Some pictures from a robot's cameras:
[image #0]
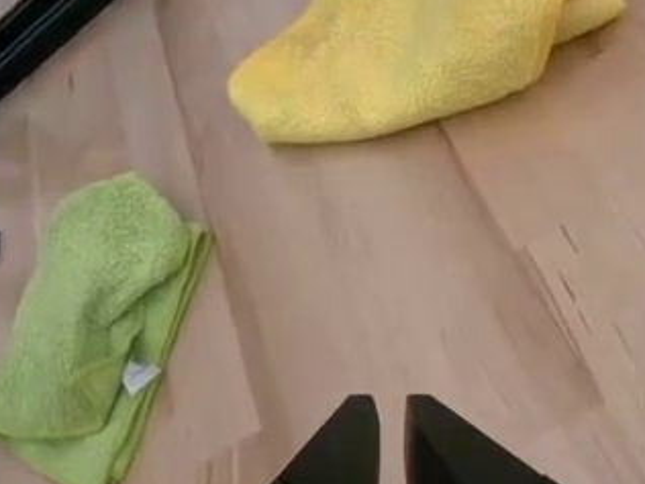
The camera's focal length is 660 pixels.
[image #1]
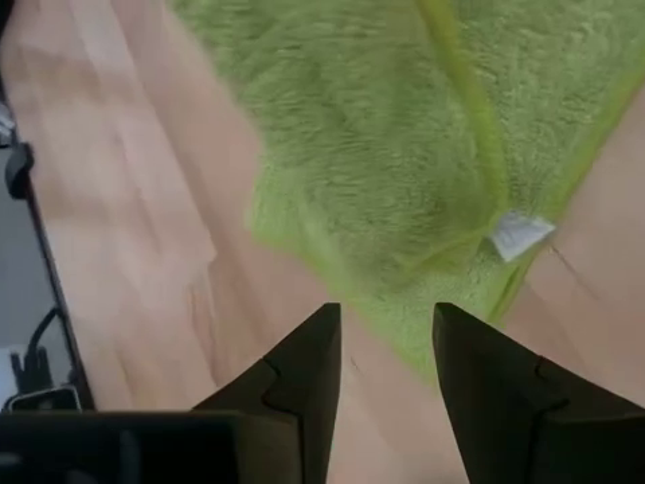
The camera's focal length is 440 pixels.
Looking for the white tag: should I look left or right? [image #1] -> right
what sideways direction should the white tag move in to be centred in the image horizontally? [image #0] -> right
